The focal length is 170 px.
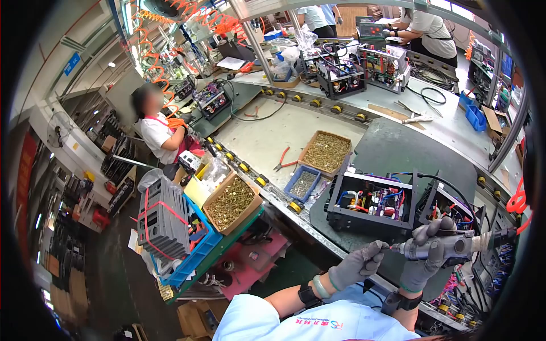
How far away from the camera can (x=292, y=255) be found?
1234 millimetres

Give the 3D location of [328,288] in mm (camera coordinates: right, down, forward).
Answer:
(129, 272, 303)

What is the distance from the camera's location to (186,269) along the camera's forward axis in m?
0.571

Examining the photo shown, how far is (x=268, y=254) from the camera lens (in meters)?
0.856

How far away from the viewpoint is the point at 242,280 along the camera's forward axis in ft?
2.861

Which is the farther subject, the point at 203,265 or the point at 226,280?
the point at 226,280

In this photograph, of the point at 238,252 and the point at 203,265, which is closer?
the point at 203,265

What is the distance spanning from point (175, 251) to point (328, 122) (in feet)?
3.118

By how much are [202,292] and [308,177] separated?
0.881m

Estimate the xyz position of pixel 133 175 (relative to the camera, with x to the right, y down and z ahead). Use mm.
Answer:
(-3074, 205, 3015)

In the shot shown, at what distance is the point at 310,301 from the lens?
30.2 centimetres

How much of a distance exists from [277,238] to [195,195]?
53.0cm

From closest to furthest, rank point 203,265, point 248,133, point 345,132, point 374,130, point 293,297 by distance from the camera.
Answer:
point 293,297
point 203,265
point 374,130
point 345,132
point 248,133

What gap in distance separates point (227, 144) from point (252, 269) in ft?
2.615

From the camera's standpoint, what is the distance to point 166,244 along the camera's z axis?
48.6 centimetres

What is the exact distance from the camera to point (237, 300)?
11.20 inches

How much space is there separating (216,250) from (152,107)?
1149mm

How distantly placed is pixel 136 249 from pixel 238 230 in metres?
0.663

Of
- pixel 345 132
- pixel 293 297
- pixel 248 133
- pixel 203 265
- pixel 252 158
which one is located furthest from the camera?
pixel 248 133

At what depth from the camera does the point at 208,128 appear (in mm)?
1184

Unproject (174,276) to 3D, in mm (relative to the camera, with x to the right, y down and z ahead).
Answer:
(-394, 451, 521)

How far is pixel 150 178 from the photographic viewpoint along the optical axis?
0.719m
